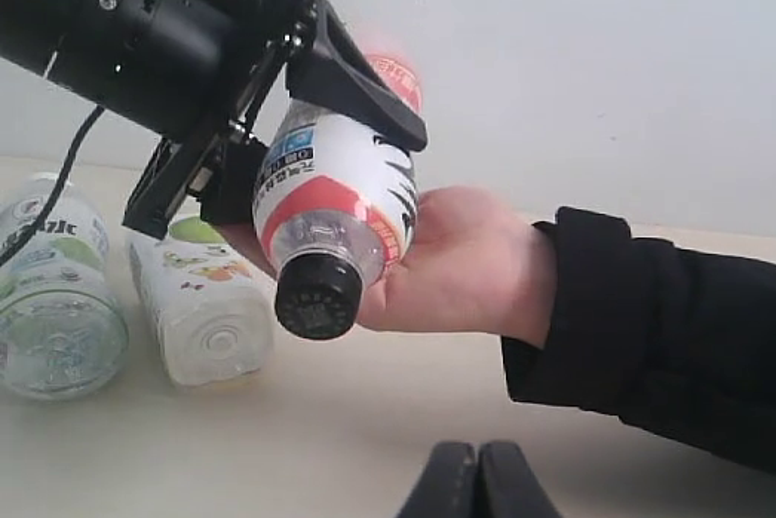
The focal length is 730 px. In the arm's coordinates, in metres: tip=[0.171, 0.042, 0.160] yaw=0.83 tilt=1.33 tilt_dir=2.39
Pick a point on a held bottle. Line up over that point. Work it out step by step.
Held bottle: pixel (330, 201)
Where the gripper would land: below the picture
Gap right in the picture: about -0.046 m
Gap up in the picture: about 0.141 m
Picture right, in the arm's axes = (cos(yaw), sin(yaw)) = (cos(0.83), sin(0.83)) = (0.675, 0.738)
Picture up, in the arm's axes = (-sin(yaw), cos(yaw)) = (-0.738, 0.675)
Move = gap right * picture right + gap up * picture up = -0.046 * (0.675, 0.738) + 0.141 * (-0.738, 0.675) = (-0.135, 0.061) m
Goal = tip + move = (0.171, 0.042) + (-0.135, 0.061) = (0.036, 0.103) m
Distance to move = sqrt((-0.135)^2 + 0.061^2) = 0.148 m
Lined up before the move (within 0.02 m)? 0.148 >= 0.02, so no
